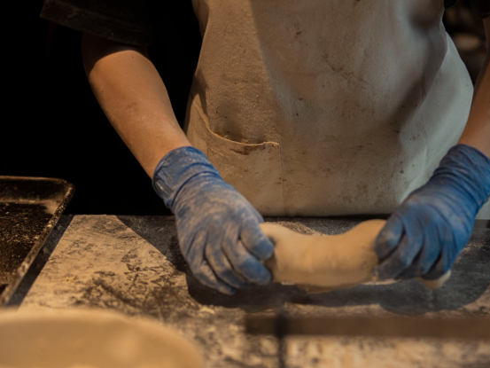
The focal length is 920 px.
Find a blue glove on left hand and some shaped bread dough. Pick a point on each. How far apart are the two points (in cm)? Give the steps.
Blue glove on left hand: pixel (436, 217), depth ≈ 102.7 cm
Shaped bread dough: pixel (328, 257), depth ≈ 101.2 cm
Gap in the image plane ≈ 12.9 cm
Depth gap = 102.7 - 101.2 = 1.5 cm
Straight-line distance = sqrt(gap in the image plane^2 + depth gap^2) = sqrt(12.9^2 + 1.5^2) = 13.0 cm
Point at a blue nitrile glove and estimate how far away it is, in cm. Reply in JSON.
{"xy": [213, 223], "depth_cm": 103.8}
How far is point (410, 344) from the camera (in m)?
0.979
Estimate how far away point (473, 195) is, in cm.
109.6
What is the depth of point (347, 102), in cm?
117.7
